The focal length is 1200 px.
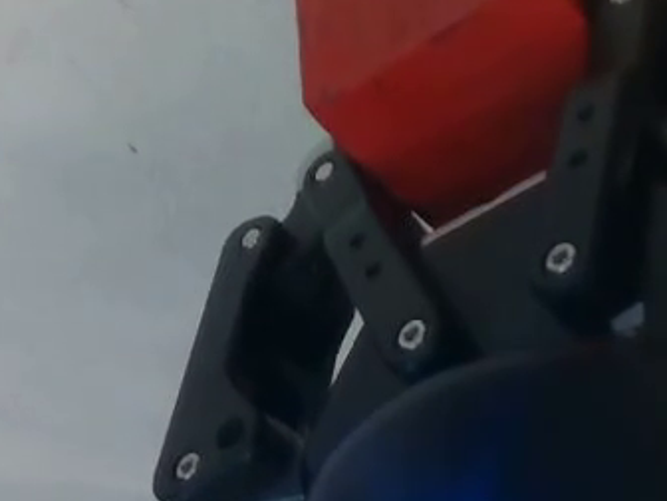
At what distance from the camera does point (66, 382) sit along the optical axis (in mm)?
592

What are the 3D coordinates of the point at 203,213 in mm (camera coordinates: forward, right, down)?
(506, -55, -15)

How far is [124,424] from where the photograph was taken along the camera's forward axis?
24.19 inches

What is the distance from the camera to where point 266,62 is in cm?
44.9

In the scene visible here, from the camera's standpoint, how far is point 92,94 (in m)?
0.46

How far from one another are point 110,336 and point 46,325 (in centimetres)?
2.9

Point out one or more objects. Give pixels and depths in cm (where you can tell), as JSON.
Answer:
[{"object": "cube", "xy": [441, 42]}, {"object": "cloth", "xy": [2, 84], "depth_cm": 46.0}]

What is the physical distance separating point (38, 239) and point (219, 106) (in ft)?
0.37

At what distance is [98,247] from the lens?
523 millimetres

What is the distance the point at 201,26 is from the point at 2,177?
0.12 meters

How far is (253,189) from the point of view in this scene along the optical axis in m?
0.50

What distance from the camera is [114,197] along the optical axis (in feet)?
1.64

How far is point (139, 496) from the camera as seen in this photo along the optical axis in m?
0.66

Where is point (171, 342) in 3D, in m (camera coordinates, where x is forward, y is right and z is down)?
(0.568, -0.076, 0.043)
